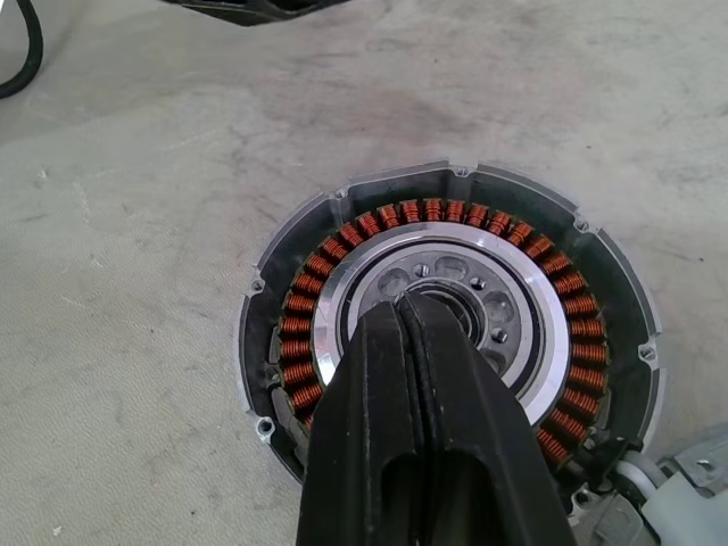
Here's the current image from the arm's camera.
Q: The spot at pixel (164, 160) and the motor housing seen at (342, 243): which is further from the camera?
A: The spot at pixel (164, 160)
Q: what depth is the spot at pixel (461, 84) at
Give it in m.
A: 0.19 m
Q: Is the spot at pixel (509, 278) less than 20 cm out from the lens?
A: Yes
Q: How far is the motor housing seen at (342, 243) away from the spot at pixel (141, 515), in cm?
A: 9 cm
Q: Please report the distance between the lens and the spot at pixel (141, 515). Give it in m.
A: 0.11 m
